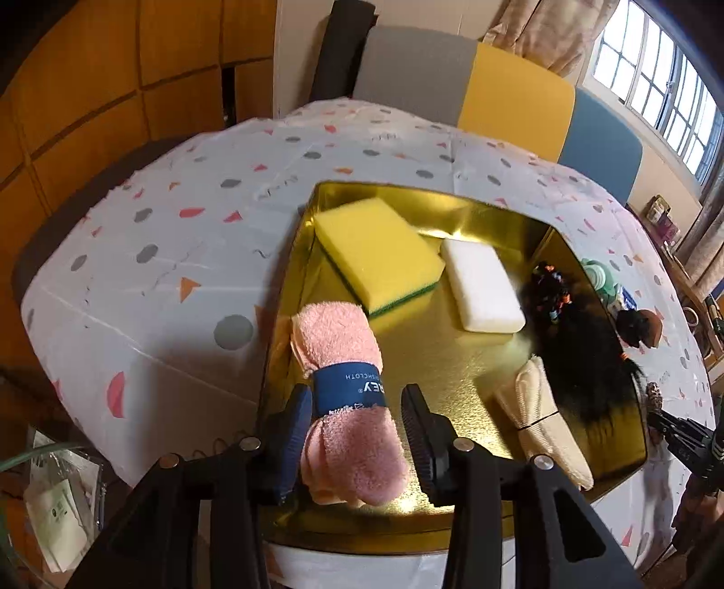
1. depth from camera for the surface at column 300, row 413
Measure in centimetres. Leave out the unit.
9.5
2. How far into the scene is the surface at column 402, row 275, counting from the camera in centimetres? Leave out the unit.
20.3
3. I need to know: is the surface at column 416, row 206 nearer the camera than the surface at column 481, row 435 is?
Nope.
4. How far would I have to move to get from the surface at column 481, row 435 to the surface at column 297, row 432 in a straight line in centimetres? Leave out the unit.
13.7
5. Which of these two is further from the camera: the surface at column 273, row 462, the surface at column 546, row 203?
surface at column 546, row 203
6. Please give distance of the surface at column 300, row 413 from the surface at column 546, row 203. Measure in centimetres. Leave out the unit.
61.4
7. How far off is the surface at column 297, row 432 from whoever took this picture in centimetres? Leave out the unit.
8.9
8. What is the distance between the surface at column 273, row 462 and the surface at column 402, row 275, measured point to point in centimetres? Leave out the unit.
16.2
